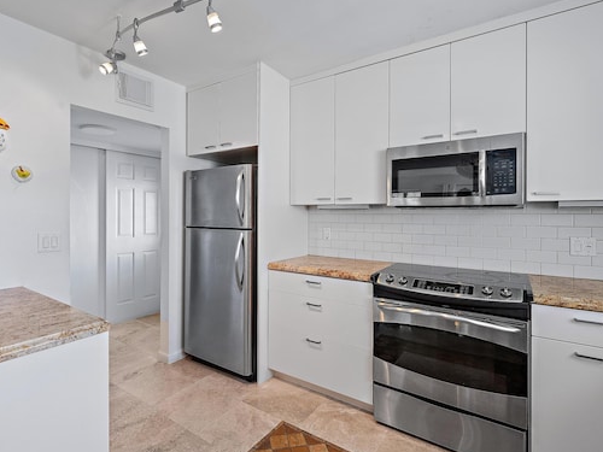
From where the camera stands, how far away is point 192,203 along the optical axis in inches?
113

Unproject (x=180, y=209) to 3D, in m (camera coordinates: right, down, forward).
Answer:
(-1.07, -0.15, 2.95)

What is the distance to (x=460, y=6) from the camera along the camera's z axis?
193 centimetres

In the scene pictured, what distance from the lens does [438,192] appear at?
2.23 metres

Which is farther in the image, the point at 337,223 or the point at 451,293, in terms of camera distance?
the point at 337,223

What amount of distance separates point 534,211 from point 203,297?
8.08 ft

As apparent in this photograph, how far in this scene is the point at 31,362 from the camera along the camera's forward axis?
1.11m

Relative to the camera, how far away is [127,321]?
407 cm

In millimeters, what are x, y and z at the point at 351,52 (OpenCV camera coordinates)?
(349, -1237, 2429)

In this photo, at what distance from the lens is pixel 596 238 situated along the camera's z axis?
83.8 inches

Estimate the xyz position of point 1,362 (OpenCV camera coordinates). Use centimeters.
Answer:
(-95, 43, 104)

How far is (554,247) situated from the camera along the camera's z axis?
87.6 inches

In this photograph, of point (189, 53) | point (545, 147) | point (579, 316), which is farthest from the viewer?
point (189, 53)

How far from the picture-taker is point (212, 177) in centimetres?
272

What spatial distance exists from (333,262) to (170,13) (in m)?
1.99

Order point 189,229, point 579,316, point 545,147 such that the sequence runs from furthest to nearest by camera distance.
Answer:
point 189,229
point 545,147
point 579,316

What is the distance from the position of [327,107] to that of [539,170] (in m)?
1.47

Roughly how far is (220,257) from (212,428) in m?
1.16

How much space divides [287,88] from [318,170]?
0.77 metres

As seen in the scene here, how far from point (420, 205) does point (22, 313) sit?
221cm

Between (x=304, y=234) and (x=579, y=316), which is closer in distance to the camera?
(x=579, y=316)

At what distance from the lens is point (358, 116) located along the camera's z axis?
2.56m
